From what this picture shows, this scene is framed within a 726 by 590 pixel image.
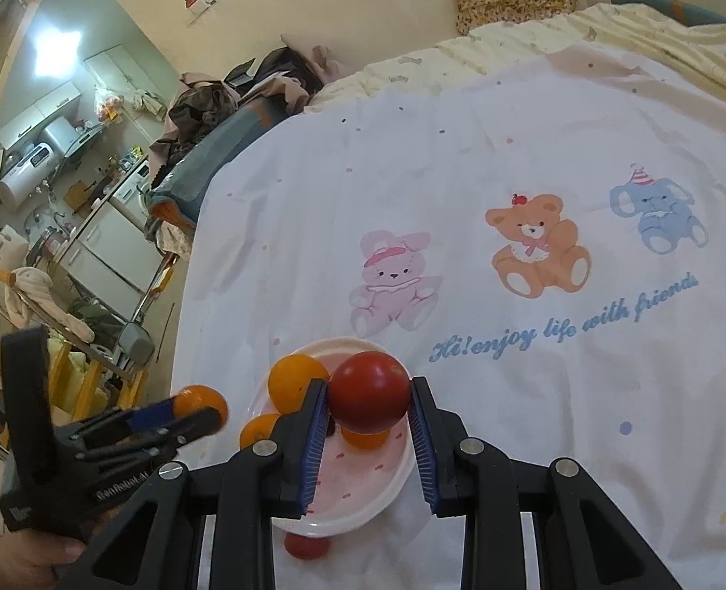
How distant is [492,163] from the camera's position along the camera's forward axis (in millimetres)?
387

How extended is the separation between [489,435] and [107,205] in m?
2.88

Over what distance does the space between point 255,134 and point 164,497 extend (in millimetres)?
849

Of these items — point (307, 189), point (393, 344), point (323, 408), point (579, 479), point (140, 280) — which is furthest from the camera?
point (140, 280)

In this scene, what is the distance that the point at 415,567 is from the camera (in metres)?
0.17

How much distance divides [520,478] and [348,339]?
0.858ft

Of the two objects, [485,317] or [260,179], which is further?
[260,179]

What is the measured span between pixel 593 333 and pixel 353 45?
4.719 feet

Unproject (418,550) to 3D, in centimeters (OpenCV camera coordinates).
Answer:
(4.0, 19.1, 18.0)

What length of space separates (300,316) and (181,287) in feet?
6.28

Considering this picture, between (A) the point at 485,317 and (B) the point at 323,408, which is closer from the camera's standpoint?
(B) the point at 323,408

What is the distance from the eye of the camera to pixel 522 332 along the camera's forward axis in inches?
9.79

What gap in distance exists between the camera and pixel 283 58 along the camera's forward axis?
3.277 ft

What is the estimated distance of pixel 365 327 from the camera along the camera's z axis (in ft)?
1.12

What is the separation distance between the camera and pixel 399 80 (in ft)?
2.31

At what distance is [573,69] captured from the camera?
1.385 feet

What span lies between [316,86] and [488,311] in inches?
46.16

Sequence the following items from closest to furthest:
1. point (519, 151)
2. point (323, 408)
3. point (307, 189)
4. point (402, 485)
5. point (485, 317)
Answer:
point (323, 408) → point (402, 485) → point (485, 317) → point (519, 151) → point (307, 189)

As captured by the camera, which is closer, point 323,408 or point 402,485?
point 323,408

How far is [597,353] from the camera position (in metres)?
0.20

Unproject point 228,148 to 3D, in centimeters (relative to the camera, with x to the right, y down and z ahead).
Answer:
(-30.3, -33.3, 62.4)

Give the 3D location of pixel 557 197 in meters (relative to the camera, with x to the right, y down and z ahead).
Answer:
(0.220, -0.113, 0.305)

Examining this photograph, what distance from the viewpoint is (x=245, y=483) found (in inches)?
2.34
